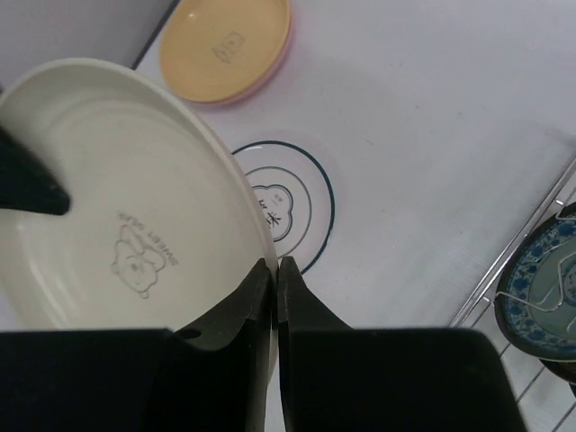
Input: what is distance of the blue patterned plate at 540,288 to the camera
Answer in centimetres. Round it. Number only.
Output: 29
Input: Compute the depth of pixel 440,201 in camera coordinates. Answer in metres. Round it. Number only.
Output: 0.37
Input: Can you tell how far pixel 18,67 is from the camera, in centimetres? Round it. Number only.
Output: 51
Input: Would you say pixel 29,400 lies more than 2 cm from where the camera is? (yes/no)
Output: Yes.
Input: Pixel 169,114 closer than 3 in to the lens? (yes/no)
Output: No.
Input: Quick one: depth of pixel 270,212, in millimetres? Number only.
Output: 426
